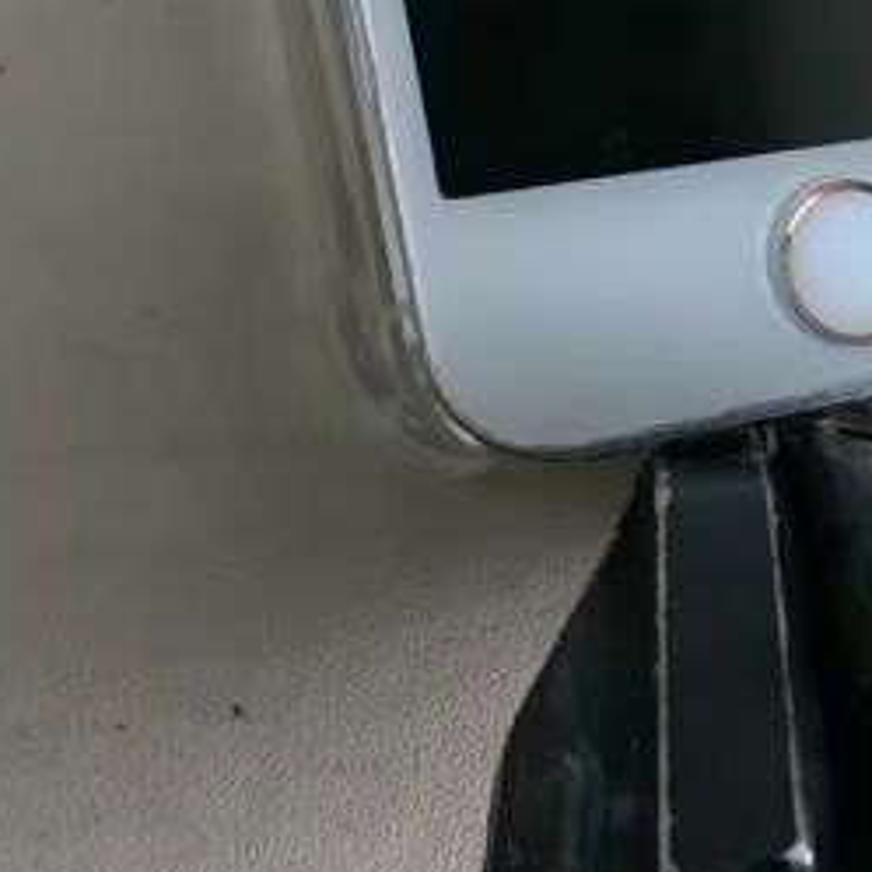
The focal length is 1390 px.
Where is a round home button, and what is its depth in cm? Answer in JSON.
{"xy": [852, 243], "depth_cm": 9.0}
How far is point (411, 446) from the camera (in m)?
0.093
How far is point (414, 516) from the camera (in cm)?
9.3
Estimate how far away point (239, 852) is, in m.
0.087
